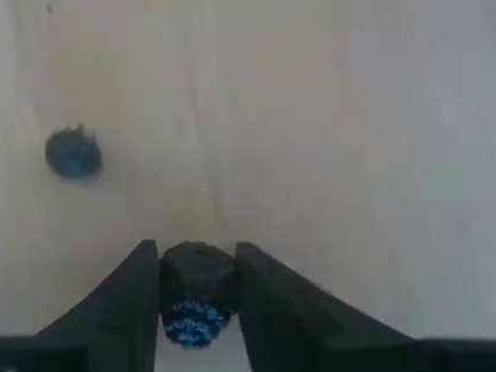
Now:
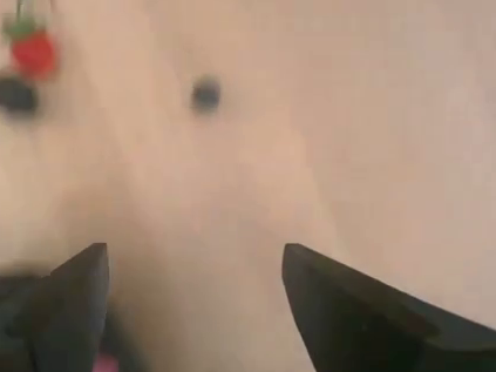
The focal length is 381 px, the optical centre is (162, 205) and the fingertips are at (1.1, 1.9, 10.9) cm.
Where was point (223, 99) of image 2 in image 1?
[105, 159]
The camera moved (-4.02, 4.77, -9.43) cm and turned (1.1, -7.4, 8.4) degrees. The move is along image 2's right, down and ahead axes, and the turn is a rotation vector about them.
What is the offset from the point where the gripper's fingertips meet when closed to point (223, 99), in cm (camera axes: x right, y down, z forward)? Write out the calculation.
Match in image 1: (105, 159)
Lens distortion: small
Corrected for the turn = (105, 159) rotated by (-1.1, 7.4, -8.4) degrees = (149, 172)
Disparity in x = 149 - 223 = -74 px
Pixels from centre = 149 - 162 = -13 px
Depth = (focal length · move right - pixels from centre · move ahead) / disparity = (381 · (-4.02) - (-13) · (-9.43)) / (-74) = (-1531.62 - 122.59) / (-74) = -1654.21 / (-74) = 22.4 cm
Right of the camera = (x - centre x) · depth / focal length = (223 - 162) · 22.4 / 381 = 3.6 cm
Down from the camera = (y - centre y) · depth / focal length = (99 - 205) · 22.4 / 381 = -6.2 cm
Offset = (right, down, depth) - fingertips = (3.6, -6.2, 22.4) - (1.1, 1.9, 10.9) = (2.5, -8.1, 11.5) cm
If I closed now, would that point be between the fingertips? no
